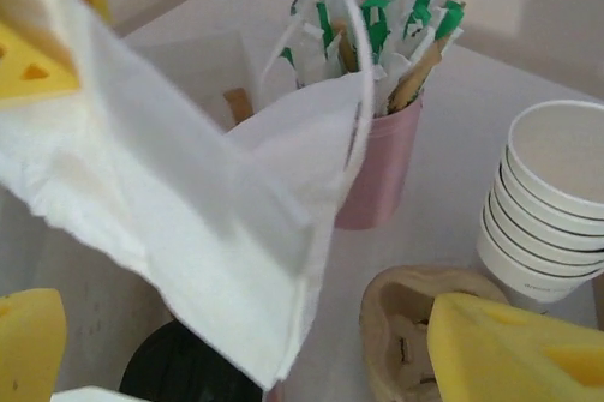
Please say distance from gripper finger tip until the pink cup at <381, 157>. 333 millimeters
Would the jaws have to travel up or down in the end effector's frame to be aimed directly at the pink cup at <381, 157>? down
